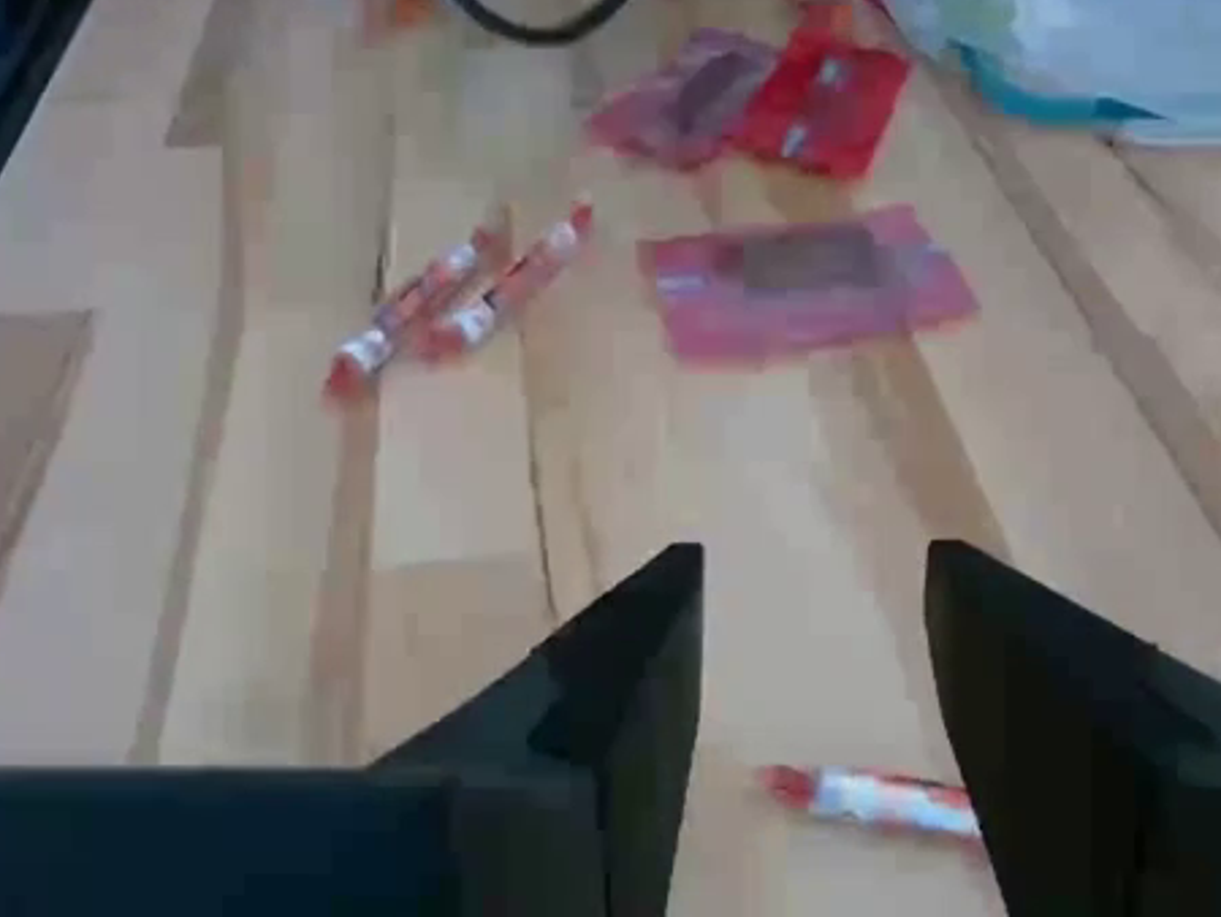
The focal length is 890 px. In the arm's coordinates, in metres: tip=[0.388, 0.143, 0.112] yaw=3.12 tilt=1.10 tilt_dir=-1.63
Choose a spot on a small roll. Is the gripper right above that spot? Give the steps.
Small roll: pixel (866, 801)
Spot straight below the gripper: (754, 868)
Gap right in the image ≈ 0.026 m
Gap up in the image ≈ 0.013 m
Image right, in the arm's axes = (cos(yaw), sin(yaw)) = (cos(3.12), sin(3.12)) = (-1.000, 0.022)
Image up, in the arm's axes = (-sin(yaw), cos(yaw)) = (-0.022, -1.000)
Move = gap right × image right + gap up × image up = 0.026 × (-1.000, 0.022) + 0.013 × (-0.022, -1.000) = (-0.026, -0.012) m
Goal = tip + move = (0.388, 0.143) + (-0.026, -0.012) = (0.362, 0.131) m
Length of the move = √((-0.026)² + (-0.012)²) = 0.029 m
Lined up (within 0.02 m)? 0.029 ≥ 0.02, so no
